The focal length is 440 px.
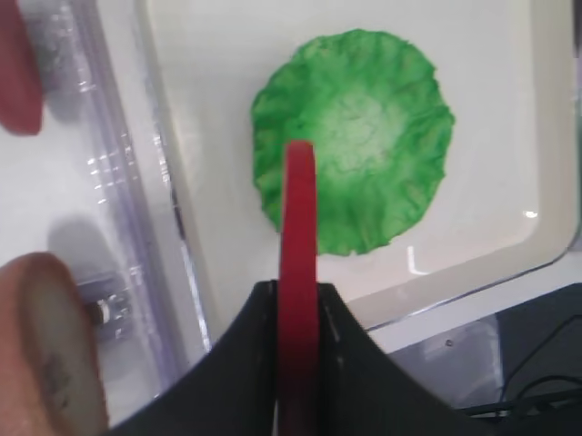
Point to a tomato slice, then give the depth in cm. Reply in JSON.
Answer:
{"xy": [297, 273], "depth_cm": 9.2}

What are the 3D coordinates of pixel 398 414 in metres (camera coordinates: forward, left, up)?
(0.063, -0.015, -0.030)

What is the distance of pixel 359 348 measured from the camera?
0.084 m

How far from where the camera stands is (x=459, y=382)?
1.938 feet

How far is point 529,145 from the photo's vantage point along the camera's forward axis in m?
0.301

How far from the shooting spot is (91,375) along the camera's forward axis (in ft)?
0.666

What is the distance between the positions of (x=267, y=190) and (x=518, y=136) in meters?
0.180

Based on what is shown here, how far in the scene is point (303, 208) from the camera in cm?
9.9

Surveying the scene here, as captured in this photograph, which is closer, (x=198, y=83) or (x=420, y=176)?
(x=198, y=83)

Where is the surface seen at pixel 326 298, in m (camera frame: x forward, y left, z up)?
(0.105, -0.008, -0.023)

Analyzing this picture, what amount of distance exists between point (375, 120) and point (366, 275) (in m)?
0.099

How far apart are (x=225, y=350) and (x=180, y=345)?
0.603ft

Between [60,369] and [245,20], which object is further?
[245,20]

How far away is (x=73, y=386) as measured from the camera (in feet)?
0.573

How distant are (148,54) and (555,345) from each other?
0.654 meters

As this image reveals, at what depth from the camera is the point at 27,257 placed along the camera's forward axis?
0.176 meters

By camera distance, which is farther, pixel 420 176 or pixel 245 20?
pixel 420 176

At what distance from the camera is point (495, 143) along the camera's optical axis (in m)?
0.293
